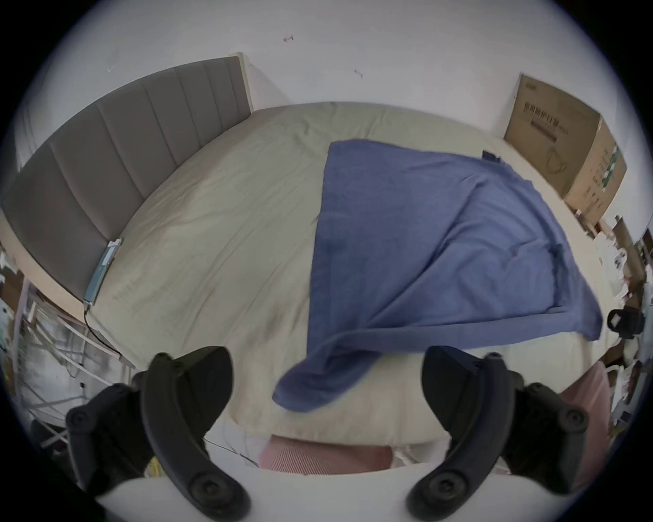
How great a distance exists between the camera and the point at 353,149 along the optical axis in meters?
0.377

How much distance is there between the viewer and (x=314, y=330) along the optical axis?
17.1 cm

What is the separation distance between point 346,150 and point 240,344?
0.405 m

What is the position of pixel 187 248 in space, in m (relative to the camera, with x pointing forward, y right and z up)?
(0.241, -0.209, 0.020)

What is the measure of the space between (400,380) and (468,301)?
113 mm

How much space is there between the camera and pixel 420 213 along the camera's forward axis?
0.261 m

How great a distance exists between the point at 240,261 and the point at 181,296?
0.093 m

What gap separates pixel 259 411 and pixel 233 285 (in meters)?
0.136

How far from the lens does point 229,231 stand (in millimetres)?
255

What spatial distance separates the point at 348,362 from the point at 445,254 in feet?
0.551

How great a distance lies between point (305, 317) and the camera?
7.11 inches

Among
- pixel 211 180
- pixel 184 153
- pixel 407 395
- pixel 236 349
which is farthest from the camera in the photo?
pixel 184 153

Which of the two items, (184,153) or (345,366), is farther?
(184,153)

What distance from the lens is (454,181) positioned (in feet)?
1.040

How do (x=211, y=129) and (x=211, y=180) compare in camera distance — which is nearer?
(x=211, y=180)

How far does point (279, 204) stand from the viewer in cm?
28.2

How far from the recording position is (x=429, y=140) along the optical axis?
0.441m

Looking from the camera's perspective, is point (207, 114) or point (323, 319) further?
point (207, 114)

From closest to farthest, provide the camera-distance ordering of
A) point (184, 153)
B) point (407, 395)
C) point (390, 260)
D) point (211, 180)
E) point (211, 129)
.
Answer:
point (407, 395) → point (390, 260) → point (211, 180) → point (184, 153) → point (211, 129)

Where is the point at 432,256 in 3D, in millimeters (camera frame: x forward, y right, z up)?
(214, 128, 7)

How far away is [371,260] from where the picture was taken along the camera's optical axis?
21.2 centimetres

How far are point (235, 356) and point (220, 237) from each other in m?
0.168

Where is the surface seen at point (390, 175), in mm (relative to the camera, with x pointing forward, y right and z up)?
(318, 117, 158)
